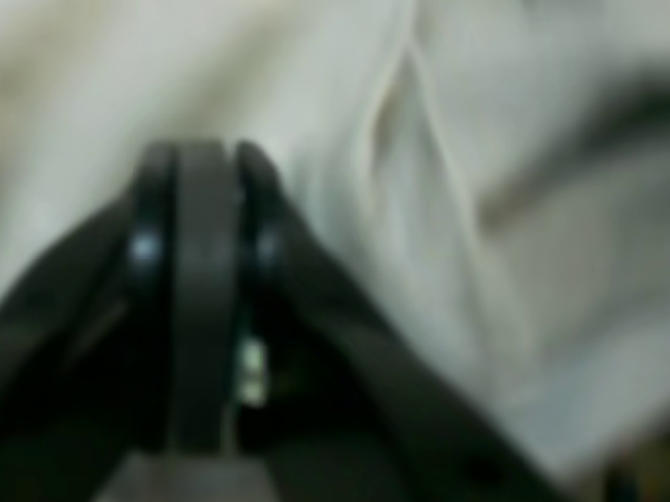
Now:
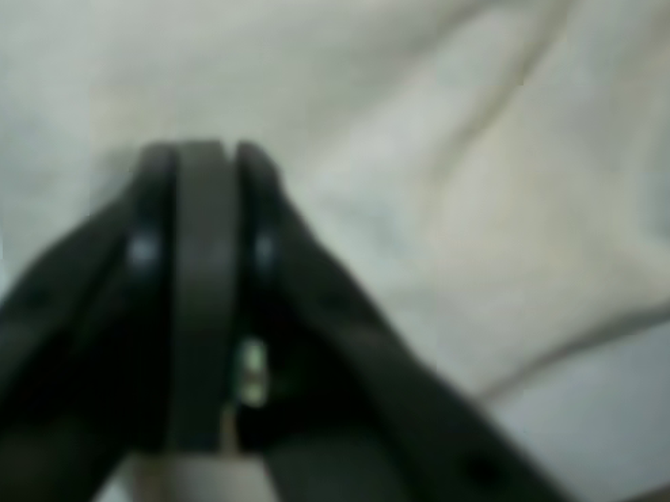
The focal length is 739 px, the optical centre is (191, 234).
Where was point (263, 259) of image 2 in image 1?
on the gripper
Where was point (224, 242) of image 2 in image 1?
on the gripper
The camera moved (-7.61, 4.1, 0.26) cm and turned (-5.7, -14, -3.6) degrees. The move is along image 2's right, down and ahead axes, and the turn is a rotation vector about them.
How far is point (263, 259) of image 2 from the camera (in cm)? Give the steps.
Match in image 1: it moves with the camera, so can't triangulate
Depth by eye ≈ 9.6 cm
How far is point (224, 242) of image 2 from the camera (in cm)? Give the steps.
Match in image 1: it moves with the camera, so can't triangulate
Depth by eye ≈ 9.6 cm
